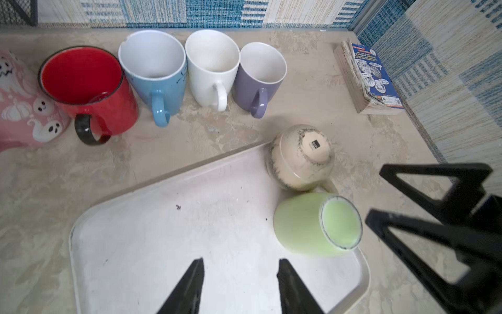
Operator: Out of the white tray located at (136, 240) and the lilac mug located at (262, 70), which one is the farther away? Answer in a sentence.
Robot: Of the two, the white tray located at (136, 240) and the lilac mug located at (262, 70), the farther is the lilac mug.
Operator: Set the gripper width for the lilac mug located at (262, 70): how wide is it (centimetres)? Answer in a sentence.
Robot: The real width of the lilac mug located at (262, 70) is roughly 7.3 cm.
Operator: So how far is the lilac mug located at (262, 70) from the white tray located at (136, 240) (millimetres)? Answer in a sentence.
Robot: From the lilac mug located at (262, 70) to the white tray located at (136, 240) it is 344 mm.
